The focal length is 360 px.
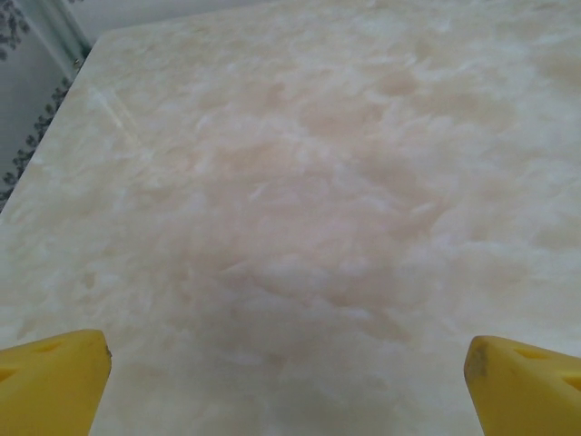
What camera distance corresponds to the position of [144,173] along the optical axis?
30.7cm

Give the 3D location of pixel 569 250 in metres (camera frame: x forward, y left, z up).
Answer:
(0.208, -0.168, -0.017)

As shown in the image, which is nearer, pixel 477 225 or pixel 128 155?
pixel 477 225

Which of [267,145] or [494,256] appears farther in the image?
[267,145]

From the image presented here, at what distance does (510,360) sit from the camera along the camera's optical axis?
73mm

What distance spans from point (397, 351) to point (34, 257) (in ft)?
0.893

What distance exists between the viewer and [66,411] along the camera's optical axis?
0.078 m

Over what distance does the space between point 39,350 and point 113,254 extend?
0.648ft

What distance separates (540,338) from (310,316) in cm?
12.2

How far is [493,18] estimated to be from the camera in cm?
34.8

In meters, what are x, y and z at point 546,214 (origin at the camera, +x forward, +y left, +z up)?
(0.222, -0.165, 0.004)

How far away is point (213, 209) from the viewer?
0.271 m

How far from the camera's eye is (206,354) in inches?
8.24

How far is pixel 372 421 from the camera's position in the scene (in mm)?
176

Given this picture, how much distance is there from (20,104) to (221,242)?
1.164 feet

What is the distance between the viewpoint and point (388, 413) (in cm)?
17.7

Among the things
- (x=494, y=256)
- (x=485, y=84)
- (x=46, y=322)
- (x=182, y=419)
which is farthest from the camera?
(x=485, y=84)

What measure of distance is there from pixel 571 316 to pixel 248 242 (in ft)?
0.628

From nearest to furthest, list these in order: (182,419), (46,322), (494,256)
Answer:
(182,419) → (494,256) → (46,322)

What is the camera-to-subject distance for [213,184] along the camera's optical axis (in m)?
0.285

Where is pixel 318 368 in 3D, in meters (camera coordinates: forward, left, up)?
(0.195, -0.018, -0.080)

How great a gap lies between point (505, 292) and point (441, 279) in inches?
1.34

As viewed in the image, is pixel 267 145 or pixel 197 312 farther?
pixel 267 145
